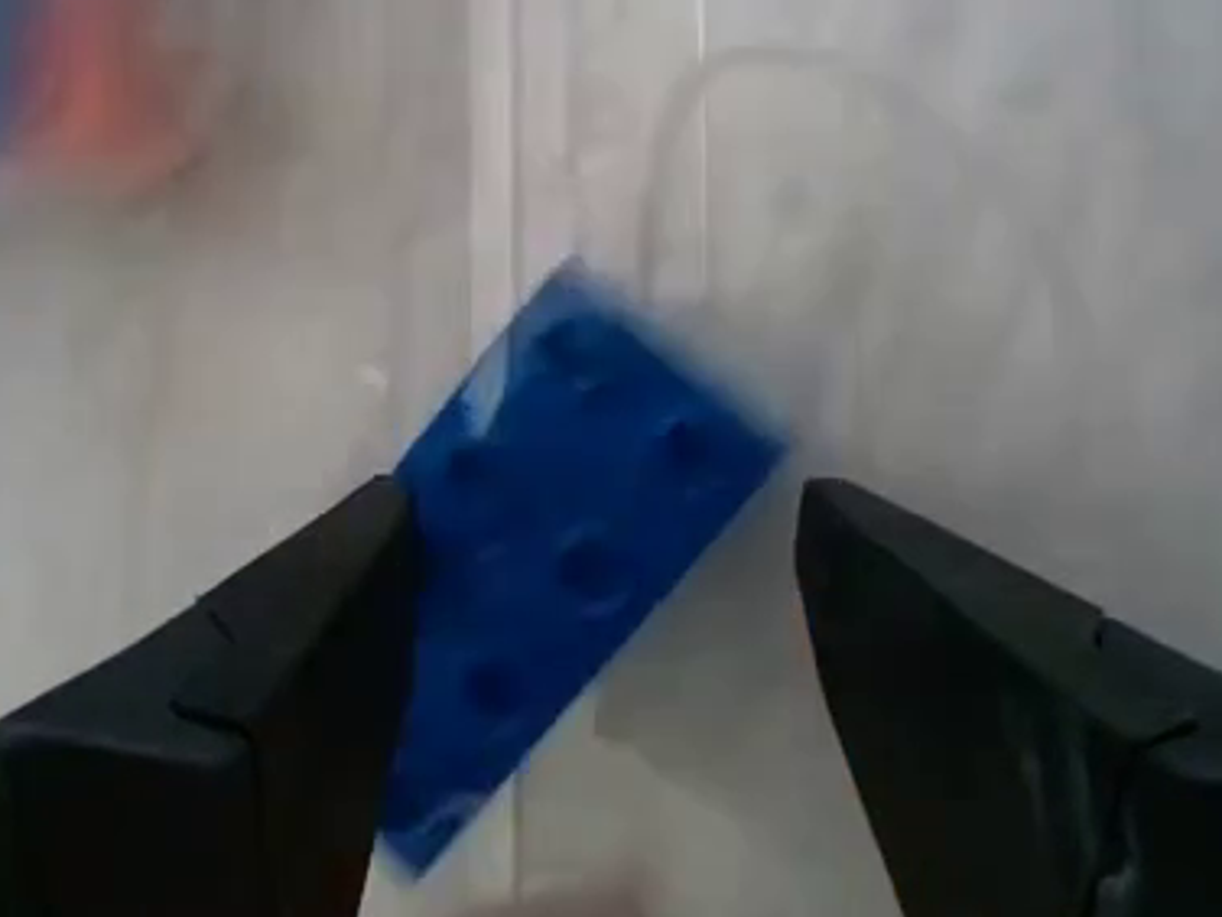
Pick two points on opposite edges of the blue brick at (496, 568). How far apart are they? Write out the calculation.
Actual size: about 2.8 cm
Endpoints: (398, 483), (606, 664)
Size in pixels = sqrt((606 - 398)^2 + (664 - 483)^2) = 276 px
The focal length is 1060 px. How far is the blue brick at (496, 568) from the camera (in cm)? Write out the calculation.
Distance from the camera = focal length * actual size / size in pixels = 1060 * 2.8 / 276 = 10.8 cm
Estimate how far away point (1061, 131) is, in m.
0.123
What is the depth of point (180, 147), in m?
0.139
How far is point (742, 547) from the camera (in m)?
0.128
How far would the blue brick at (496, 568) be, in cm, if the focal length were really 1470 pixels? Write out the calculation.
Distance from the camera = focal length * actual size / size in pixels = 1470 * 2.8 / 276 = 14.9 cm
